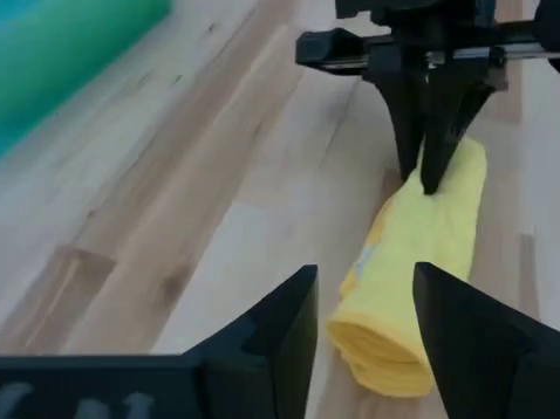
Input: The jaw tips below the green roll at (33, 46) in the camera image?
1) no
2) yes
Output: 2
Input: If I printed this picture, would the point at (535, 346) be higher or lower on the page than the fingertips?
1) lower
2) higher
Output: 1
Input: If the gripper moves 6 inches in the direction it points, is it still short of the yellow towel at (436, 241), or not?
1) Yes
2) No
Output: 2
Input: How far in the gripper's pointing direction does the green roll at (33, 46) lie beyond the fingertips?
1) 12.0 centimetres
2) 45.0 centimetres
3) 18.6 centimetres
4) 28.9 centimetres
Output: 3
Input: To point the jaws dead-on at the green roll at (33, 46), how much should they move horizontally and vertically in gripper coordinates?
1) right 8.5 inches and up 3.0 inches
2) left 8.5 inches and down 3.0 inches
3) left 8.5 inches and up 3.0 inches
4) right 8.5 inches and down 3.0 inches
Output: 3
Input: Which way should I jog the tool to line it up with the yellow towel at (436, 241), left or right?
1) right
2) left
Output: 1
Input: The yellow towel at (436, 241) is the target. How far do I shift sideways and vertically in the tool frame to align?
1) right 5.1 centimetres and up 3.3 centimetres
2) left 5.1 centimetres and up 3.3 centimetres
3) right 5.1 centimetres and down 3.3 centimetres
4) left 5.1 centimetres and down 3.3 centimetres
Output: 3
